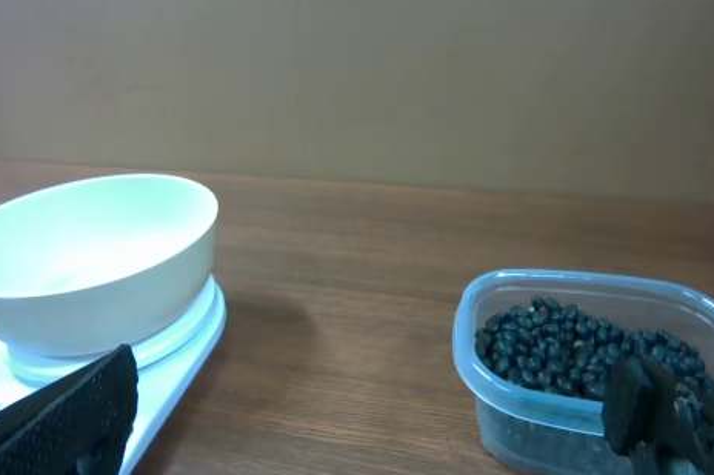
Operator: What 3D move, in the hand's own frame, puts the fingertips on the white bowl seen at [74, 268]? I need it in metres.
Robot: 0.240 m to the left, 0.140 m down, 0.255 m forward.
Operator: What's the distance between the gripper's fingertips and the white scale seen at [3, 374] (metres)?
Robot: 0.337 m.
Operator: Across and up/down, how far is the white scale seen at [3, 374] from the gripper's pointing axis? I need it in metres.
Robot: 0.242 m to the left, 0.164 m down.
